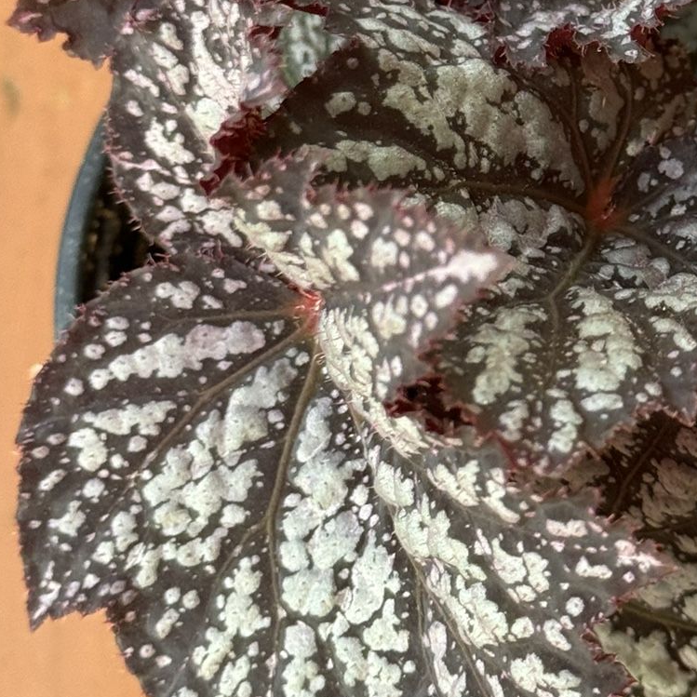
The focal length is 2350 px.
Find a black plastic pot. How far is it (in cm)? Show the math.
Location: (92, 236)
Endpoints: (60, 333), (103, 119)
Apparent span = √((103 - 60)² + (333 - 119)²) = 218 px
Actual span ≈ 4.3 cm
Depth = focal length · actual span / apparent span = 2350 · 4.3 / 218 = 46.4 cm
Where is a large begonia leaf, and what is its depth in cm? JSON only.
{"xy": [348, 568], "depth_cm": 38.6}
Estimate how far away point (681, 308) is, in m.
0.36
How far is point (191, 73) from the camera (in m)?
0.36
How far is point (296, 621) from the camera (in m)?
0.39
